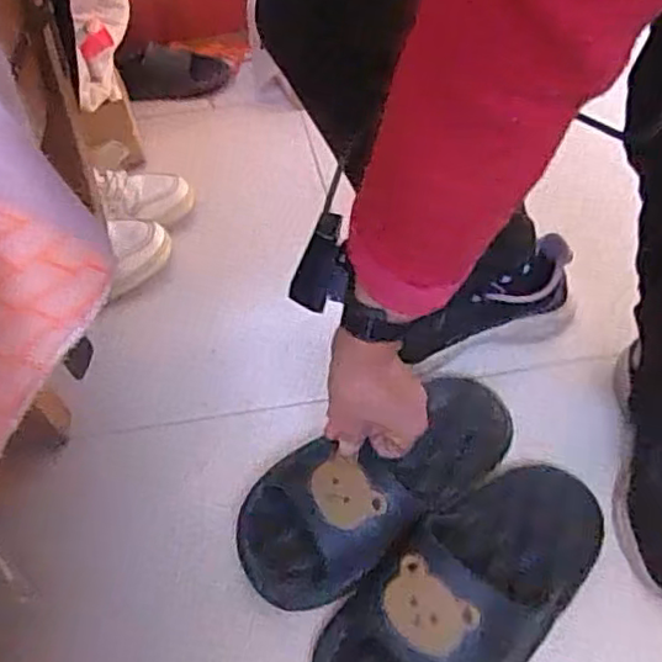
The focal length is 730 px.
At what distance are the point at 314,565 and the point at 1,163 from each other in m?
0.470

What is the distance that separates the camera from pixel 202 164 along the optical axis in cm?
111.5

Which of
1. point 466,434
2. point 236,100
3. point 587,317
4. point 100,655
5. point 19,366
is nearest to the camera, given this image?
point 19,366

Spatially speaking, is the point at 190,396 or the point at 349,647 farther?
the point at 190,396

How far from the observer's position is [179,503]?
737 millimetres

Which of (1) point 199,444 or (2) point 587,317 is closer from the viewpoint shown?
(1) point 199,444

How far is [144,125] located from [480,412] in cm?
69.0

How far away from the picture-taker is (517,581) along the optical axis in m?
0.657

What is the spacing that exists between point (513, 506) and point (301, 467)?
7.68 inches

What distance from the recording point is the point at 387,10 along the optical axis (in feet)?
1.753

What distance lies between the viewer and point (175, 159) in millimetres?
1107

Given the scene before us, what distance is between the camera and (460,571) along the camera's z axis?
62.3 centimetres

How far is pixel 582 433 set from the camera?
75.0 cm

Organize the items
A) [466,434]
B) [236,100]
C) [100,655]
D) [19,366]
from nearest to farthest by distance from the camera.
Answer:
[19,366] < [100,655] < [466,434] < [236,100]

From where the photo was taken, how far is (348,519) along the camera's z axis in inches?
24.65

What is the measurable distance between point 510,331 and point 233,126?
585 mm

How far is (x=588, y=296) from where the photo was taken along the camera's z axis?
85.8 cm

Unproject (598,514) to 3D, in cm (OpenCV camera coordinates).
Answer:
(23.3, 15.8, 70.0)

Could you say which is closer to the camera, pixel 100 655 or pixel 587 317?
pixel 100 655

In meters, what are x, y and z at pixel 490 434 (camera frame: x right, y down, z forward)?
(0.151, 0.096, 0.742)

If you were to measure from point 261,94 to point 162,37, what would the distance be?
0.188 meters

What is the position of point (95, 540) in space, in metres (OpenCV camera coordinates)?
(-0.227, 0.198, 0.708)
